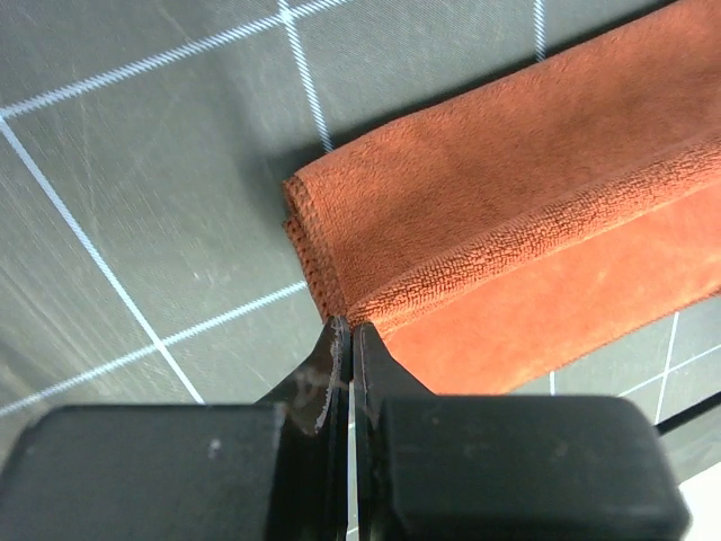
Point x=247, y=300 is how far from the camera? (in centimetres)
I'd say 20.9 cm.
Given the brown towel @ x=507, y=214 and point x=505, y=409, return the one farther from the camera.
the brown towel @ x=507, y=214
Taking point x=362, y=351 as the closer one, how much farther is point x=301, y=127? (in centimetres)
About 6.9 cm.
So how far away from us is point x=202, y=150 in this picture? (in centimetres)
Depth: 17.1 cm.
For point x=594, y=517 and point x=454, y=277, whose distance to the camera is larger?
Point x=454, y=277, it's more distant.
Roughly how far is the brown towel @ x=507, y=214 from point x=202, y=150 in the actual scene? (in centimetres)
That's roughly 11.9 cm.
